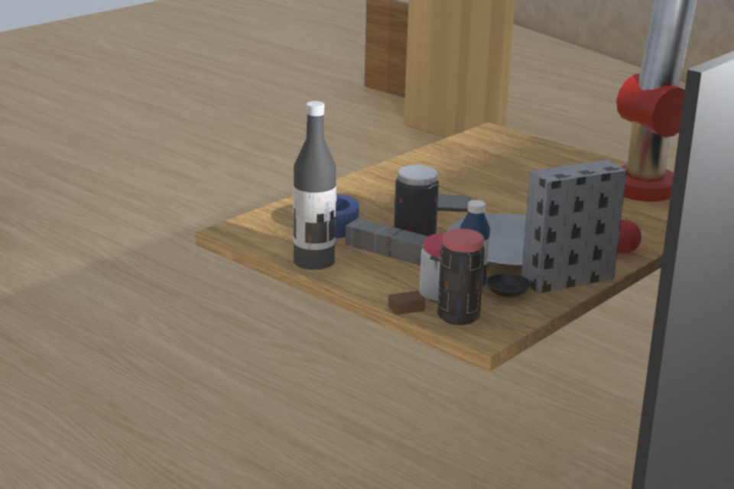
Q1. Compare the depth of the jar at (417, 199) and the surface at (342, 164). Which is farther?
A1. surface at (342, 164)

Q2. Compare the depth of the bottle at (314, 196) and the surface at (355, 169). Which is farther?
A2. surface at (355, 169)

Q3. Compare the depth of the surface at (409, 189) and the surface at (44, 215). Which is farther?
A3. surface at (44, 215)

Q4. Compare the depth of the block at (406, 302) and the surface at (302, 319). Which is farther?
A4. surface at (302, 319)

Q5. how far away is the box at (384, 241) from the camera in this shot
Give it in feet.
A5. 7.5

